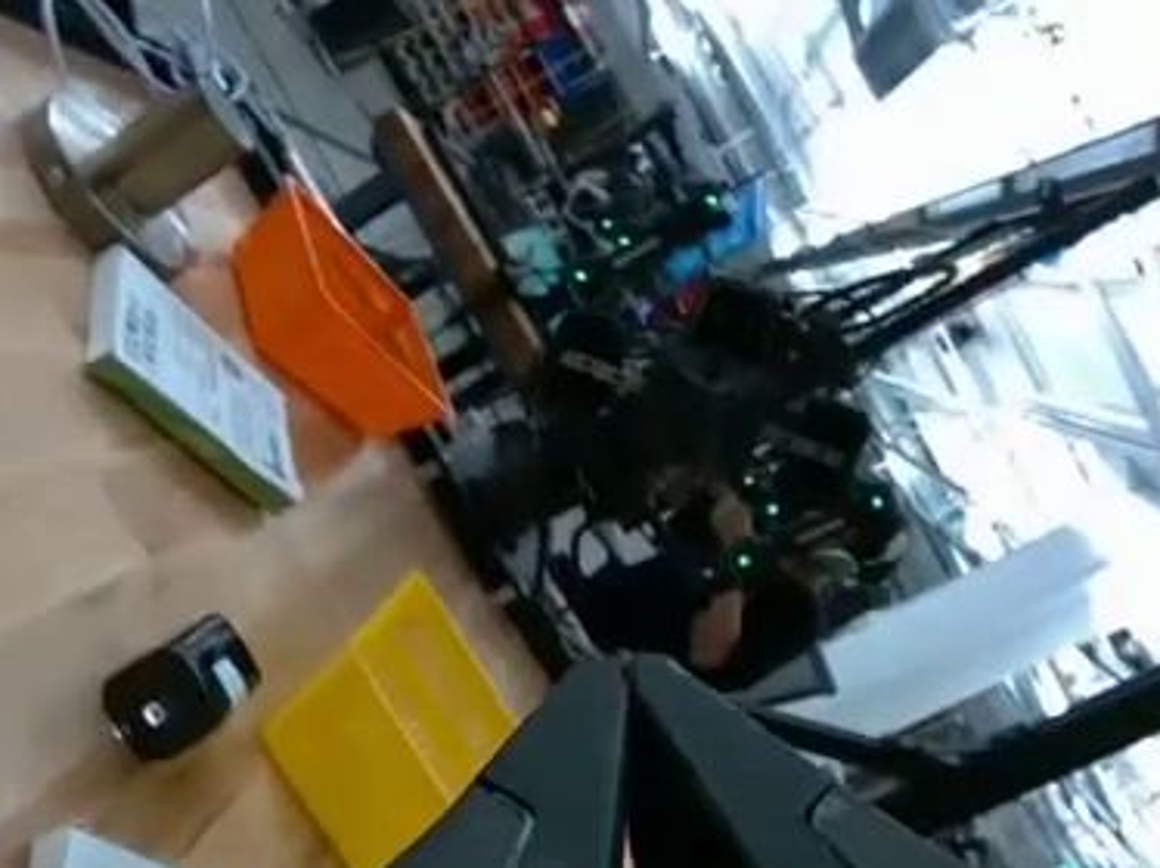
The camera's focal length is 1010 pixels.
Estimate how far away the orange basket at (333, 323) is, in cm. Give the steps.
Real span ≈ 16.5 cm
Edges: (247, 231), (422, 423)
Apparent span = √((422 - 247)² + (423 - 231)²) = 260 px
Depth = focal length · real span / apparent span = 1010 · 16.5 / 260 = 64.1 cm
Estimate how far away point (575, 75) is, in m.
4.09
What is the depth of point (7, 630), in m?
0.30
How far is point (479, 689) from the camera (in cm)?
48.4
